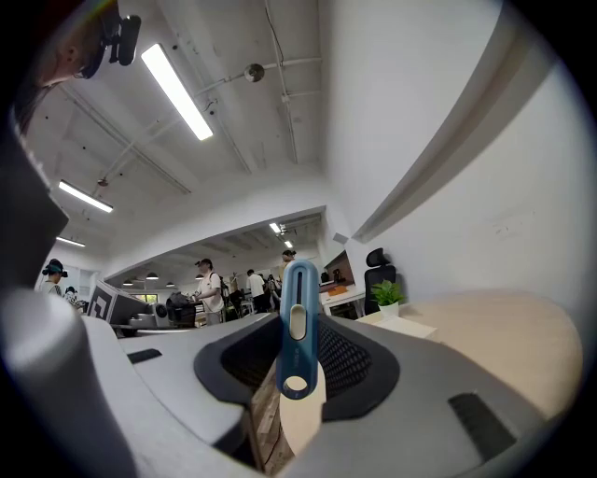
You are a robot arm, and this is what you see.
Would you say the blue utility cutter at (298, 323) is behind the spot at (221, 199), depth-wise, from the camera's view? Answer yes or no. no
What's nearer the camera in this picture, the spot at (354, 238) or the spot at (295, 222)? the spot at (354, 238)
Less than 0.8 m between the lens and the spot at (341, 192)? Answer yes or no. no
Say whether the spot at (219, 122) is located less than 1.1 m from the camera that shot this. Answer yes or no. no
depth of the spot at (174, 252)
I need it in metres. 2.49 m
